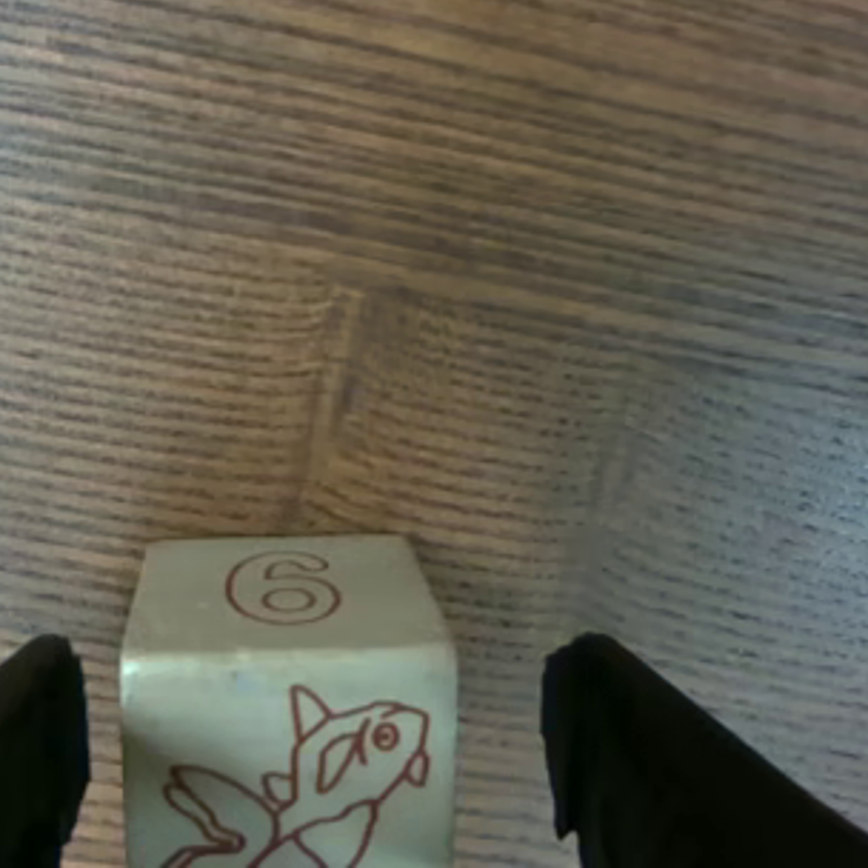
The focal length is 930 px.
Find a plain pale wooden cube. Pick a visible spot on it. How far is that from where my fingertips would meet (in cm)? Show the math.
Where the fingertips would meet: pixel (323, 684), depth ≈ 9.5 cm
Plain pale wooden cube: pixel (286, 658), depth ≈ 8.3 cm
Ahead = object depth - fingertip depth = 8.3 - 9.5 = -1.2 cm
Right of the fingertips ≈ -0.3 cm
Down from the fingertips ≈ -0.7 cm
Total distance = sqrt(ahead^2 + right^2 + down^2) = sqrt((-1.2)^2 + (-0.3)^2 + (-0.7)^2) = 1.4 cm
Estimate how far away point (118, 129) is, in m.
0.104
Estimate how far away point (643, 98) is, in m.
0.108
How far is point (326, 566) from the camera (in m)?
0.102
